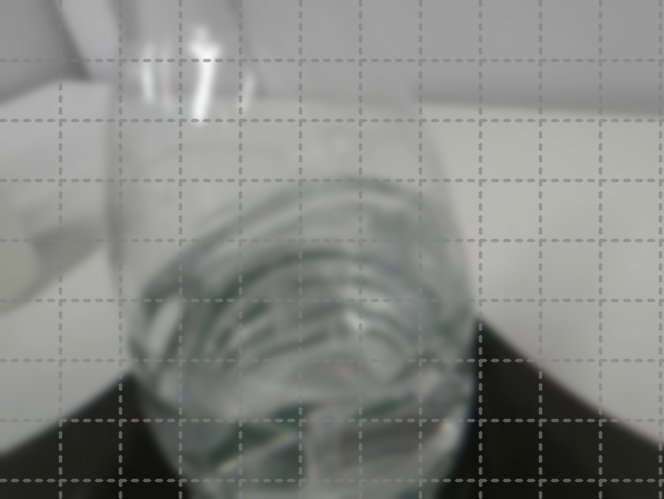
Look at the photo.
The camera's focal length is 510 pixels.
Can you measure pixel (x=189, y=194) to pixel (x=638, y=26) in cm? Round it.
about 31 cm
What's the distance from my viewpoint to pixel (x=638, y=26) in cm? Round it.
about 31 cm
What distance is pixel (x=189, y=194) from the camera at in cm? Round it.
about 36 cm
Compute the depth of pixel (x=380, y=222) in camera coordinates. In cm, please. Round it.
about 29 cm
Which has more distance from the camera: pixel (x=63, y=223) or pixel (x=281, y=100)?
pixel (x=281, y=100)
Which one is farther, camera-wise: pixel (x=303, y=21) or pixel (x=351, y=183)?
pixel (x=303, y=21)
